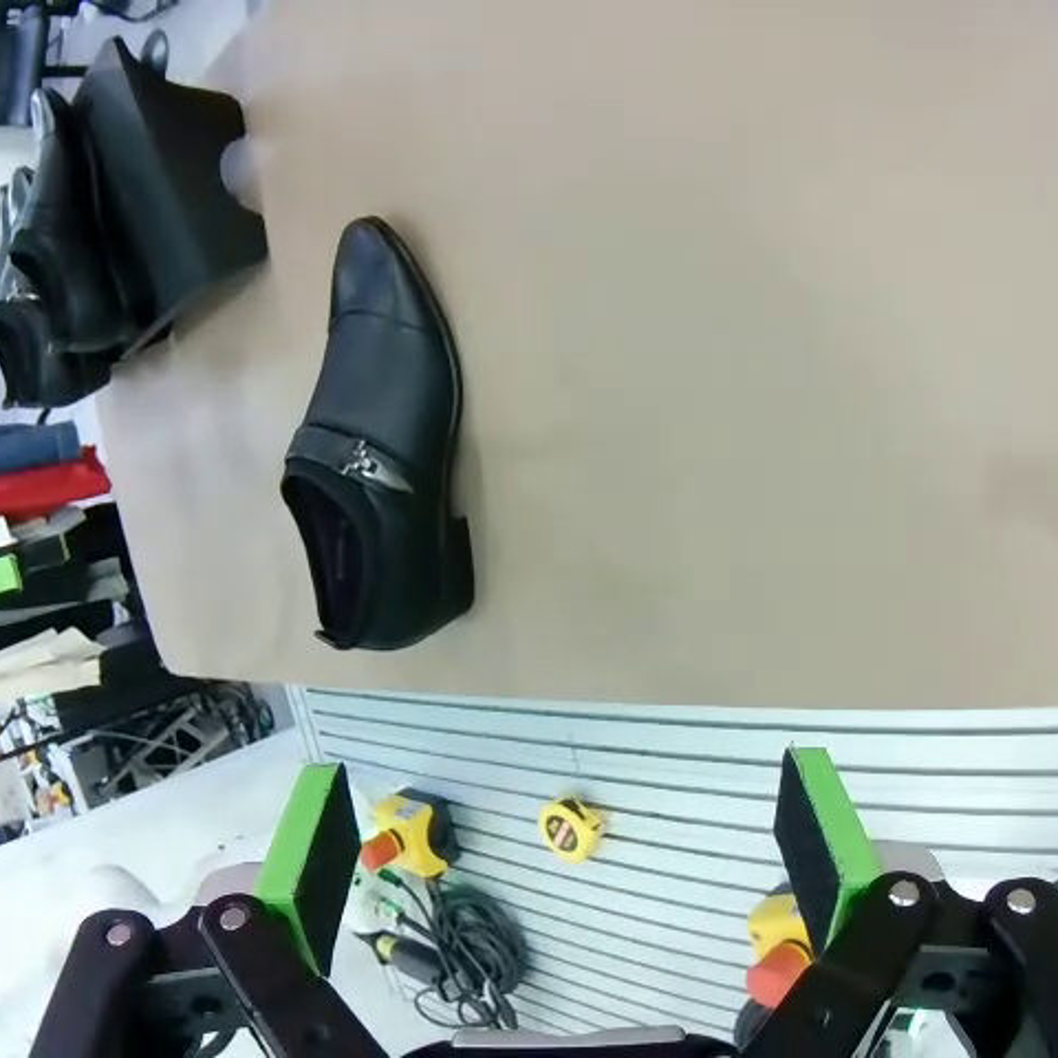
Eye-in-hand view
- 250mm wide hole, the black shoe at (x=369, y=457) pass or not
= Yes
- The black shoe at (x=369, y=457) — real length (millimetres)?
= 274
